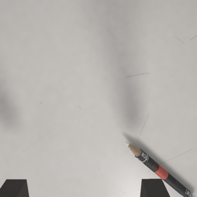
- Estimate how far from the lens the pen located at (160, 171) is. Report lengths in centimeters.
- 13.8 cm
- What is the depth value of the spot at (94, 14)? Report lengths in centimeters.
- 10.7 cm
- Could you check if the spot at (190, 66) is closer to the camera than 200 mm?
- yep
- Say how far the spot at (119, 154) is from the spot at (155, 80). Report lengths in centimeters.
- 6.8 cm
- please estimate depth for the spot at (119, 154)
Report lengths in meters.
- 0.141 m
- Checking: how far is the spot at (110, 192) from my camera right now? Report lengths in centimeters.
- 15.5 cm
